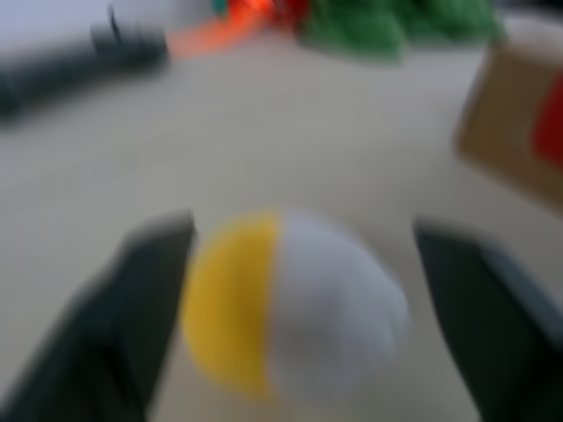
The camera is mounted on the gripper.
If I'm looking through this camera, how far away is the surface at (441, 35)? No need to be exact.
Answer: The depth is 510 mm.
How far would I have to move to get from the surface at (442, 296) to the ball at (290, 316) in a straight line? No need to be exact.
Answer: I get 43 mm.
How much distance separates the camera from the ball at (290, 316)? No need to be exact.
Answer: About 104 mm from the camera.
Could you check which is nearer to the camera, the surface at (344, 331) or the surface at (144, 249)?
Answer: The surface at (144, 249) is closest.
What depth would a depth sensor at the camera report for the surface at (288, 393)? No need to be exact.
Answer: Its depth is about 105 mm.
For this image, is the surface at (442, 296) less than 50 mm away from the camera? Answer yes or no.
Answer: no
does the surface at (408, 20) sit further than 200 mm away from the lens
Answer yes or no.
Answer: yes
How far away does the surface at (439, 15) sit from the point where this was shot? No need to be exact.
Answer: The camera is 503 mm from the surface at (439, 15).
